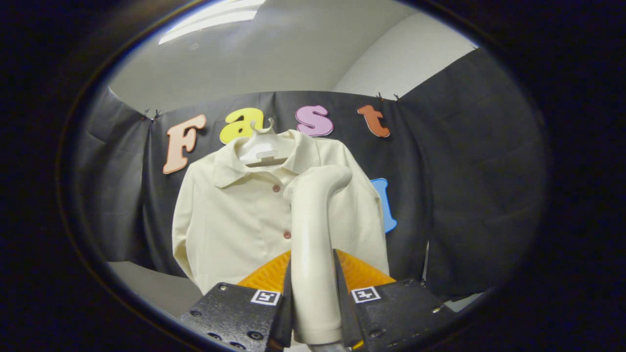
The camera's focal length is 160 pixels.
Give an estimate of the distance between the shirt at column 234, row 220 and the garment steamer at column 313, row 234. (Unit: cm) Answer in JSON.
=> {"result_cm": 19.5}
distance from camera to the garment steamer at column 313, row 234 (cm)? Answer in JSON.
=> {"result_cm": 11.5}
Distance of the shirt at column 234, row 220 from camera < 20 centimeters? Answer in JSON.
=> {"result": false}
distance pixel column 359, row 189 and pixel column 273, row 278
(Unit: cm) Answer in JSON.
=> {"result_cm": 27.6}
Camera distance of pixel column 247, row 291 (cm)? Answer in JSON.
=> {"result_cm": 6.1}
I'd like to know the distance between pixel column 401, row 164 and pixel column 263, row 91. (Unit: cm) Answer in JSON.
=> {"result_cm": 214.4}
